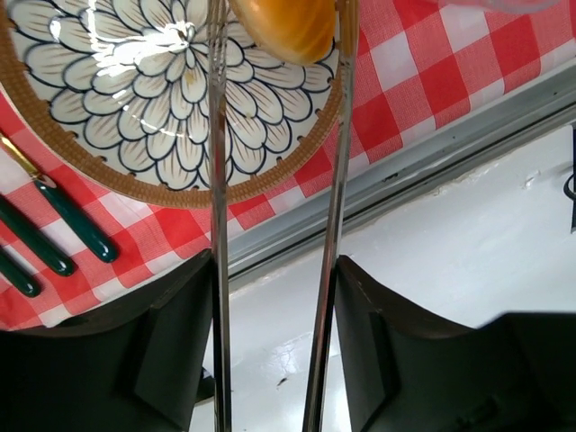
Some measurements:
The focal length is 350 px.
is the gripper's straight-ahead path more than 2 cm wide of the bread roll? Yes.
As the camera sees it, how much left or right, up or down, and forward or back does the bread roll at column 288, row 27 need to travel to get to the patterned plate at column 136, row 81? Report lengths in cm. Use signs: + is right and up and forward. -9.8, -1.3, 3.9
